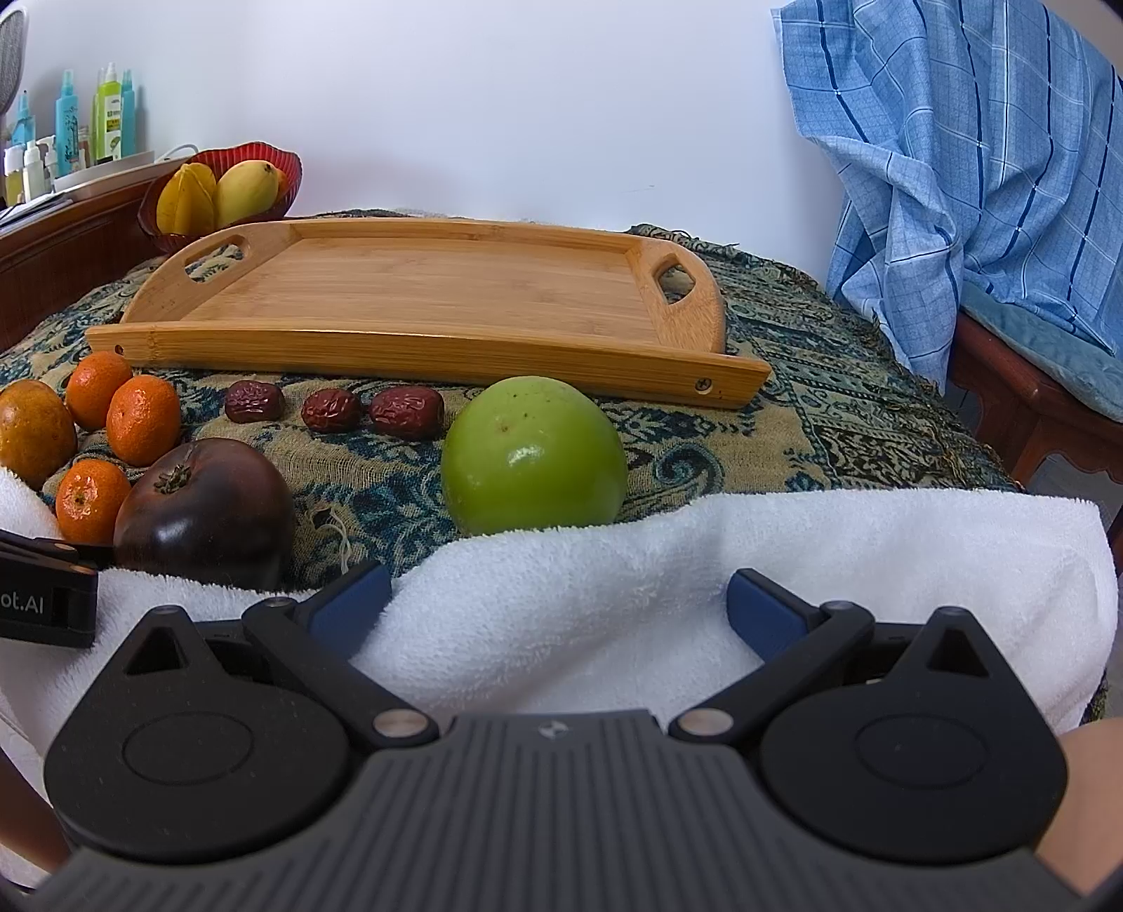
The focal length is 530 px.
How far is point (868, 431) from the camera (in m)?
0.251
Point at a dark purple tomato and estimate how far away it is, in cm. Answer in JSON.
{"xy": [206, 513], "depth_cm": 11.7}
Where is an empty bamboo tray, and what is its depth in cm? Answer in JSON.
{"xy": [422, 288], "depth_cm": 31.4}
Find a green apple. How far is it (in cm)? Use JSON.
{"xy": [535, 457], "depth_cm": 13.9}
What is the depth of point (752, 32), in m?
0.525
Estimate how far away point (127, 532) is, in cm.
11.4
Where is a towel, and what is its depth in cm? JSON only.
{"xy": [738, 555], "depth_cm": 14.0}
